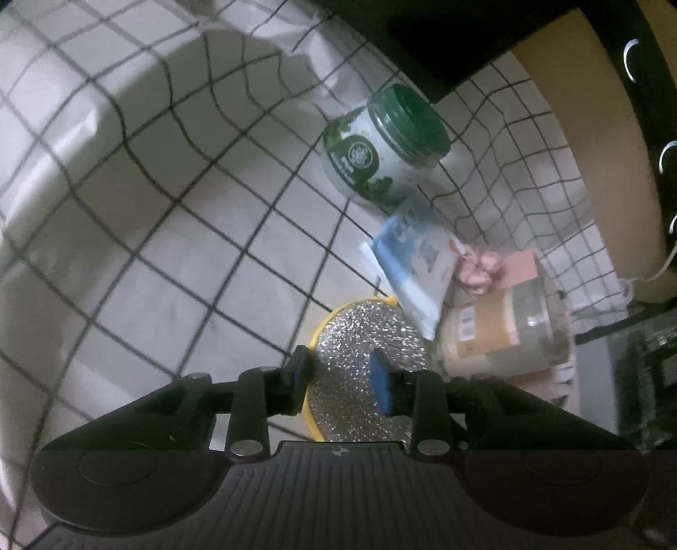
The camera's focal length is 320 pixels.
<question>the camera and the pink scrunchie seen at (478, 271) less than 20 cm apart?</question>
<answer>No</answer>
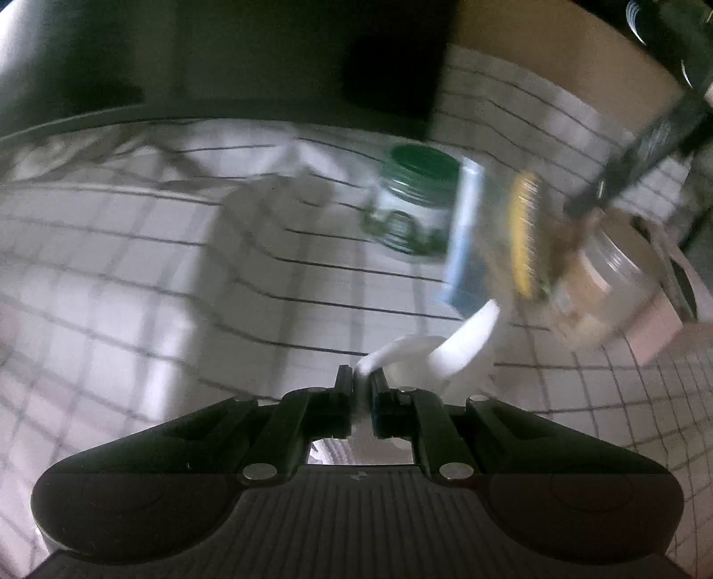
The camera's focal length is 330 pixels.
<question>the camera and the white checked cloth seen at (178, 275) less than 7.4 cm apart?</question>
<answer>No</answer>
